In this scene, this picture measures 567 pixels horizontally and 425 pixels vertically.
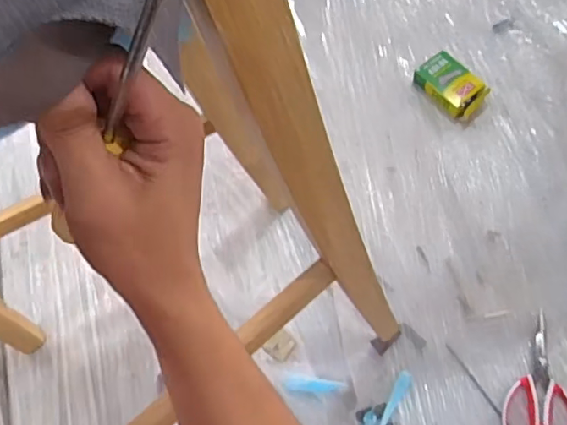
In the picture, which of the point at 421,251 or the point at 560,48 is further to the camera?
the point at 560,48

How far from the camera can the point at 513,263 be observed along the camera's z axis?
2.674 feet

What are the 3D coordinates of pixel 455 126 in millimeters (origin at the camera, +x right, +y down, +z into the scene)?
(304, -152, 920)

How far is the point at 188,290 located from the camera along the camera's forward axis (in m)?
0.273

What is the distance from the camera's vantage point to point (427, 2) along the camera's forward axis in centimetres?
104.2

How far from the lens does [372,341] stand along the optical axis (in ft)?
2.557

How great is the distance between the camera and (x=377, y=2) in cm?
106.1

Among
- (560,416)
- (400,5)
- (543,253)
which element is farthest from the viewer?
(400,5)

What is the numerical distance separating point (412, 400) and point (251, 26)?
614 millimetres

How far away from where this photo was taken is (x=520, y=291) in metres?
0.795

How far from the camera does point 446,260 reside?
2.716ft

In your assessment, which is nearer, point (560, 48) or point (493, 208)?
point (493, 208)

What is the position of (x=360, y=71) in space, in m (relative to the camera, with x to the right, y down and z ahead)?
(0.146, -0.268, 0.999)

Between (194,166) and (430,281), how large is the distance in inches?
24.74

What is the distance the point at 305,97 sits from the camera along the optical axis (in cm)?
35.5

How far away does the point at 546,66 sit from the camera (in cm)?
93.4

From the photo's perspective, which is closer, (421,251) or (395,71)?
(421,251)

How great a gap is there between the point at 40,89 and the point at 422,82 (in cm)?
83.0

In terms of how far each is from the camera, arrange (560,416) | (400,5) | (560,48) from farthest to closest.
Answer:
(400,5)
(560,48)
(560,416)

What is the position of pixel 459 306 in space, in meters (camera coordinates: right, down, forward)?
(0.262, 0.139, 0.795)

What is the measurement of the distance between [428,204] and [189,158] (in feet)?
2.219

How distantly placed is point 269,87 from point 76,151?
141 millimetres

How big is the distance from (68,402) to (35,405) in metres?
0.052
